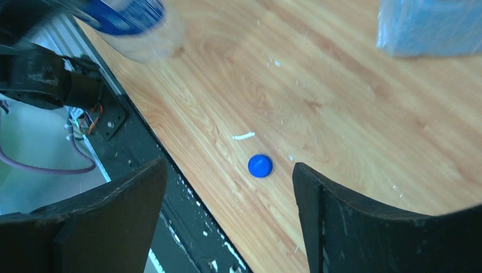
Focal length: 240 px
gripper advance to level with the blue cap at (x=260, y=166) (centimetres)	8.5
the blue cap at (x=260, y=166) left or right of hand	right
